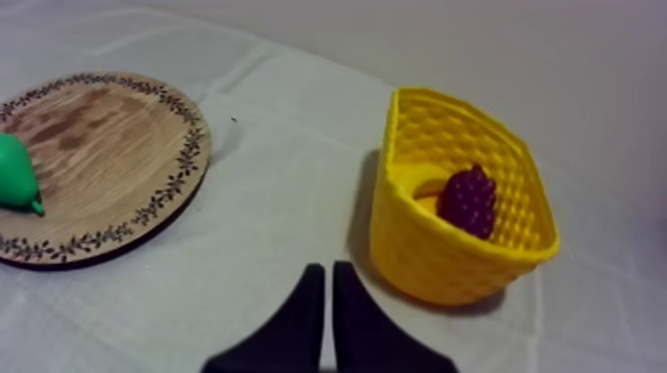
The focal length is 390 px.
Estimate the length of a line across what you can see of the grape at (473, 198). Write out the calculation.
Real size ~ 6.2 cm
Edges: (445, 183), (494, 210)
Apparent size = sqrt((494 - 445)**2 + (210 - 183)**2) = 56 px
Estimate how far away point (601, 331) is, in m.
0.379
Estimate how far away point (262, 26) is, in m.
0.623
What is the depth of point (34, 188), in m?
0.257
